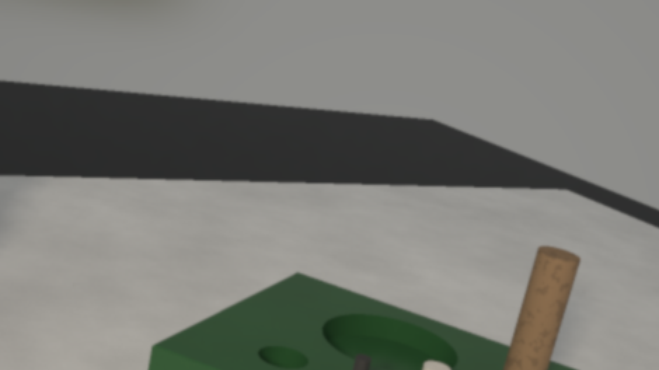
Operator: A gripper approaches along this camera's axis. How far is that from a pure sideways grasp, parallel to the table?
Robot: 13 deg
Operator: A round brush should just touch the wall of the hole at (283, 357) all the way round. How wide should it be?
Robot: 0.6 in
